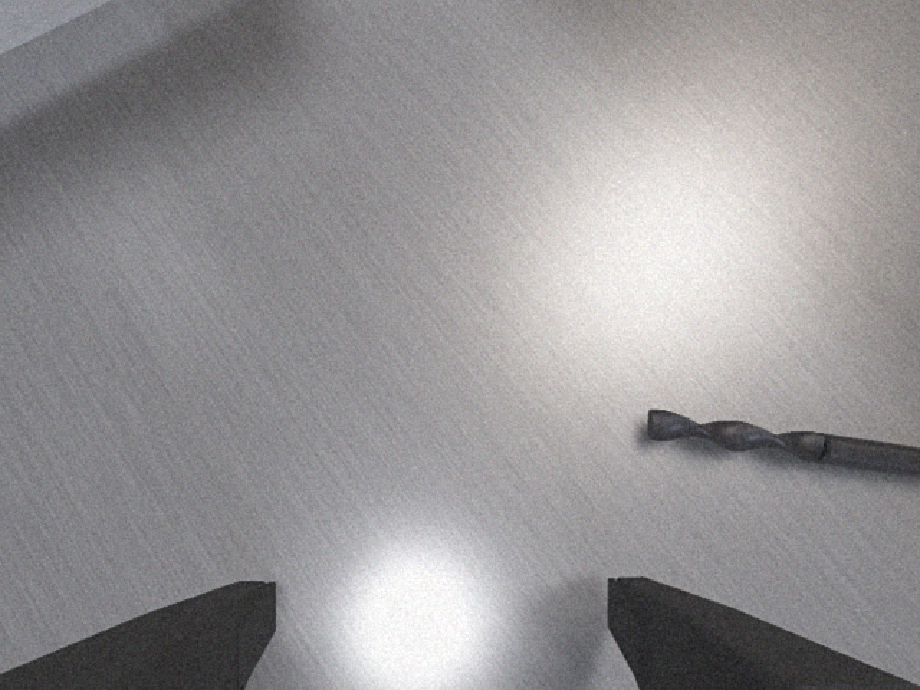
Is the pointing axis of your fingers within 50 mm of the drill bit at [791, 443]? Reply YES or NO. NO.
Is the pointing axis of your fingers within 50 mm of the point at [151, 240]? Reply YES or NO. NO.
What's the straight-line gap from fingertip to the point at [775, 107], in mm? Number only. 170
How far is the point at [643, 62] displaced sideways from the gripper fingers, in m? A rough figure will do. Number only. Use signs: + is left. -0.06
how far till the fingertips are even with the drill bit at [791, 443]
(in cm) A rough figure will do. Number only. 2
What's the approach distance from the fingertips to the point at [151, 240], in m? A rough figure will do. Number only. 0.03
